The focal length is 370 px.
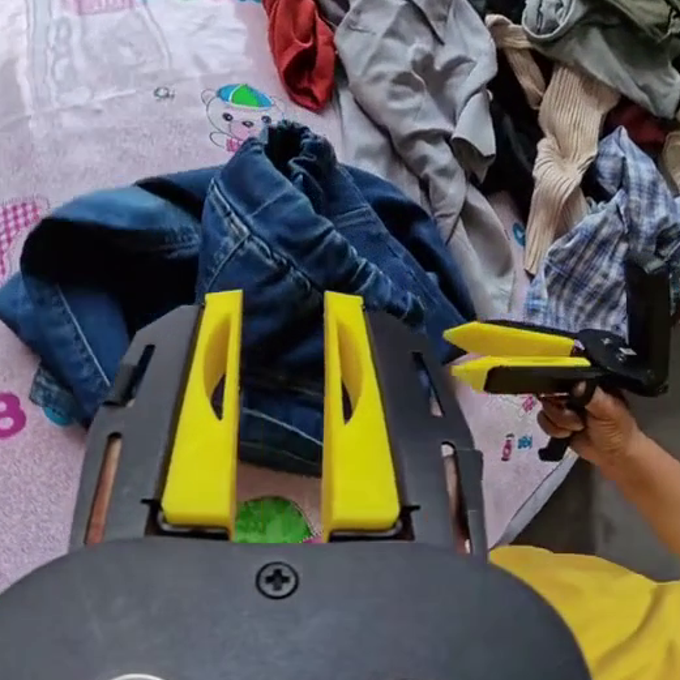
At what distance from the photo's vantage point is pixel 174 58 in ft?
1.089

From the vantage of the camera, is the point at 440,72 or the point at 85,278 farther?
the point at 440,72

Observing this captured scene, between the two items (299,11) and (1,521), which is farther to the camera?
(299,11)

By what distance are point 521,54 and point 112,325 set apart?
826 millimetres

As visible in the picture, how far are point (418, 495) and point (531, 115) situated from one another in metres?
0.812

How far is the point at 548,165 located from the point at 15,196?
2.537ft

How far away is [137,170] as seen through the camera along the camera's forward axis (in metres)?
0.304

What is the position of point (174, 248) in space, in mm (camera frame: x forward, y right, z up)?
(239, -117, 65)

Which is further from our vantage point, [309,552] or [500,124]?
[500,124]

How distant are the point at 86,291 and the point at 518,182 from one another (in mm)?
642

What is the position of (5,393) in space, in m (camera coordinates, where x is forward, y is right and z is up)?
(0.230, -0.283, -0.055)

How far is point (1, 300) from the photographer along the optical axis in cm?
20.9

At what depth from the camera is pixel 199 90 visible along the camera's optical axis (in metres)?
0.345

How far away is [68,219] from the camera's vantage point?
18.7 cm

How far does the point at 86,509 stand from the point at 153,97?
43.0cm

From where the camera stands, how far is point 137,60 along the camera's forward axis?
30.8cm

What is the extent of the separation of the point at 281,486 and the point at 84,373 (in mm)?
214

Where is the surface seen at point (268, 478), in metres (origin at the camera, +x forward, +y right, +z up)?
(0.335, -0.064, -0.133)

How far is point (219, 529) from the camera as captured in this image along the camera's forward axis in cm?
6.3

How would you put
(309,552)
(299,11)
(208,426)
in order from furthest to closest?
1. (299,11)
2. (208,426)
3. (309,552)

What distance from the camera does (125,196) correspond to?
0.719ft

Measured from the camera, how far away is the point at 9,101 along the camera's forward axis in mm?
231

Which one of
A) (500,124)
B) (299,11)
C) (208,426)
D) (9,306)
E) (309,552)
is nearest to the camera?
(309,552)
